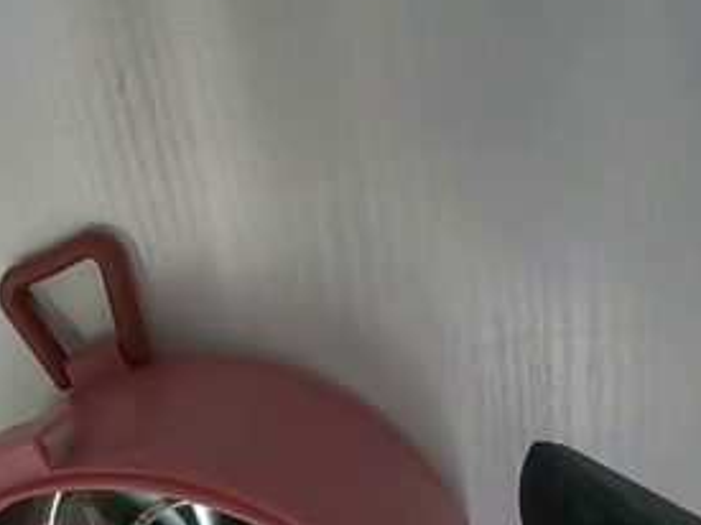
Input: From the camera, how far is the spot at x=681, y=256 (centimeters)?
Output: 23.9 centimeters
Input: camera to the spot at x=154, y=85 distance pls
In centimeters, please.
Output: 24.5 centimeters
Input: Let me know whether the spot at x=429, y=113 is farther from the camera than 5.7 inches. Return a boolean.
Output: true
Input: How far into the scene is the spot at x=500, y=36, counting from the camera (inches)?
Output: 9.0 inches
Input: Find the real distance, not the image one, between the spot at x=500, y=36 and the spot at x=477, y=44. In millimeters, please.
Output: 5 millimeters
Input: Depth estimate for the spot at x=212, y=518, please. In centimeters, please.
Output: 27.5 centimeters
